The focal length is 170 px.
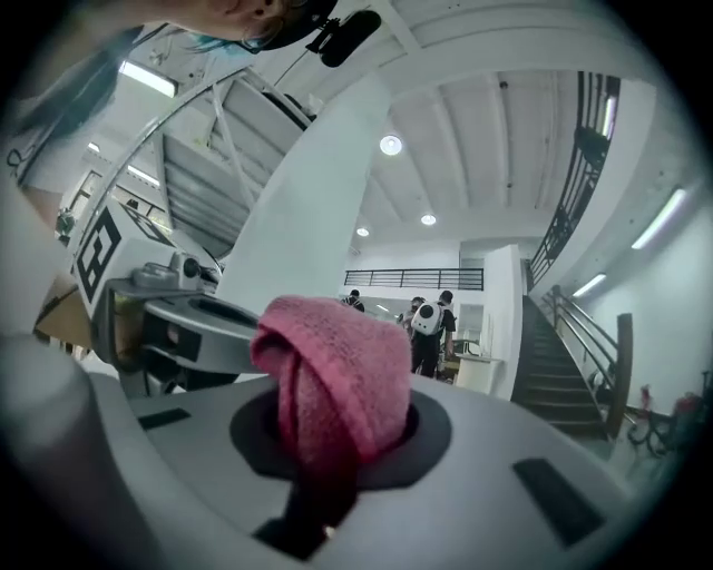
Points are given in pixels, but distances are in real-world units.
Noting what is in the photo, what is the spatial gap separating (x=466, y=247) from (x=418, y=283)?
2.64 meters

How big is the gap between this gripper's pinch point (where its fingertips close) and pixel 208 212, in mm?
1130

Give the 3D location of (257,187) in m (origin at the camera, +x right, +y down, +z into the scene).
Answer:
(-0.711, -0.722, 1.059)

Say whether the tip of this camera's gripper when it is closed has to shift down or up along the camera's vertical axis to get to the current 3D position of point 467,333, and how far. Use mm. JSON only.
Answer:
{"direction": "down", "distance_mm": 1843}

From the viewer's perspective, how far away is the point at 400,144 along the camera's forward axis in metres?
3.22

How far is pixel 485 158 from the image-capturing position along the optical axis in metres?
3.64

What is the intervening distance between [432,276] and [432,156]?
163.74 inches

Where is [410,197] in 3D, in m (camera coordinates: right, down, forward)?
(2.188, -3.311, 5.840)

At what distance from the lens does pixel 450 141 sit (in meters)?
3.58

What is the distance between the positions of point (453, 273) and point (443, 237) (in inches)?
65.45

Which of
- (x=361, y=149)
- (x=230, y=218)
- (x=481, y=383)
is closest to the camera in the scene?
(x=361, y=149)

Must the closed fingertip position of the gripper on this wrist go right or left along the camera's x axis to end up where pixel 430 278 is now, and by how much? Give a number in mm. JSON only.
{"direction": "right", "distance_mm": 2938}

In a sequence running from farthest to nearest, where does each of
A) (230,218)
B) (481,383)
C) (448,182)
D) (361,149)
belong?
(448,182) > (481,383) > (230,218) > (361,149)

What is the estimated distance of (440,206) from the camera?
6009 millimetres

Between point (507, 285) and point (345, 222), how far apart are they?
2212mm

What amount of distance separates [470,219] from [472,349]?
523.6 centimetres

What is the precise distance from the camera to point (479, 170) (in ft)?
13.46

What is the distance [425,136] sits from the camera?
3686mm

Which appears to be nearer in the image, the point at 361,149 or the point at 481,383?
the point at 361,149

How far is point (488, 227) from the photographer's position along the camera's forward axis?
5.21 meters

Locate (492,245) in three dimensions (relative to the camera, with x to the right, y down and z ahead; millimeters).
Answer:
(5555, -1539, 5485)

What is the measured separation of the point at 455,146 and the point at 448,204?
2.43m

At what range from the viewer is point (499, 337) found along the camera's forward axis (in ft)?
5.83

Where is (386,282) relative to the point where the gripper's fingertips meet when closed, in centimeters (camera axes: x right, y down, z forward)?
(142.4, -13.4, 708.9)

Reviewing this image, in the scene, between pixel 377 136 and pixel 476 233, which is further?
pixel 476 233

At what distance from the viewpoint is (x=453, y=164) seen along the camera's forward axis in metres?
4.21

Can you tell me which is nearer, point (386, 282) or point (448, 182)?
point (448, 182)
